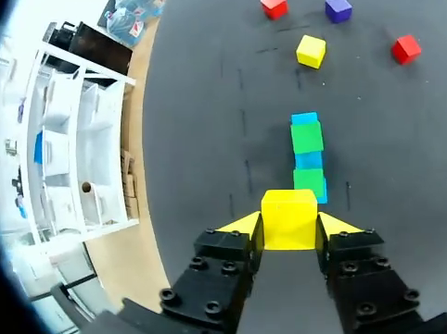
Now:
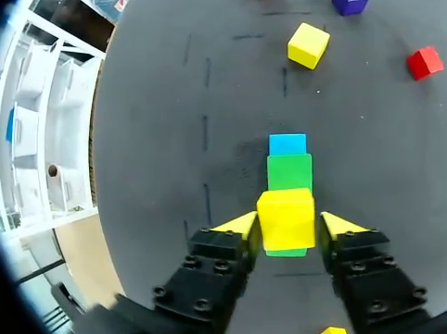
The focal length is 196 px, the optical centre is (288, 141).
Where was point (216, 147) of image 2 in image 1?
[252, 133]
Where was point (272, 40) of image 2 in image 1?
[284, 50]
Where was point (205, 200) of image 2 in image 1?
[246, 176]
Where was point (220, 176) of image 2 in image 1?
[257, 155]
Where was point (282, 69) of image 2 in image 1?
[295, 71]
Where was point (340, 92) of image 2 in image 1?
[340, 82]
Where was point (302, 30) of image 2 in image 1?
[305, 41]
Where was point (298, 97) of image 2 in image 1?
[309, 90]
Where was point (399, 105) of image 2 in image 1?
[389, 86]
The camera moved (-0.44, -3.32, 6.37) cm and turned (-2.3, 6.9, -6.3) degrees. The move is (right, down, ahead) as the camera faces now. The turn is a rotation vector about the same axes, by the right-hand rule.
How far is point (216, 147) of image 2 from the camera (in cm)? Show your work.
Match in image 1: (252, 133)
Lens distortion: small
Corrected for the turn = (252, 133) rotated by (2.3, -6.9, 6.3) degrees = (228, 119)
Shift in y = 119 − 147 = -28 px
Pixels from centre = 119 − 141 = -22 px
Depth = (focal length × move down − pixels from centre × move ahead) / shift = (196 × (-3.32) − (-22) × 6.37) / (-28) = (-650.72 − (-140.14)) / (-28) = -510.58 / (-28) = 18.2 cm
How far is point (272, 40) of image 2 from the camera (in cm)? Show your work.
Match in image 1: (284, 50)
Lens distortion: too large to triangulate
Depth by eye ≈ 19.4 cm
